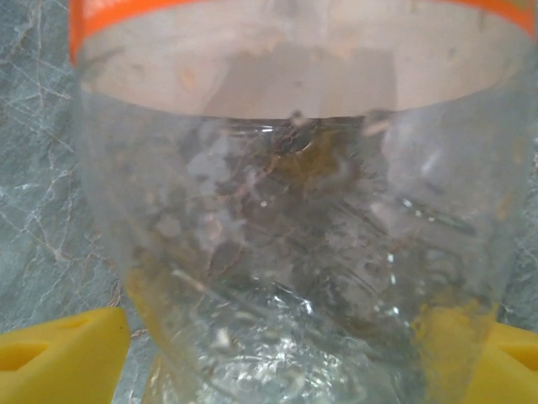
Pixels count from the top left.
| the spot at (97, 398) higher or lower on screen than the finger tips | lower |
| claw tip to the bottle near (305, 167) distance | 0.045 m |
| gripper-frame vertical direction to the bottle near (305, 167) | up |
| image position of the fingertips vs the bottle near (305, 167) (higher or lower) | lower |
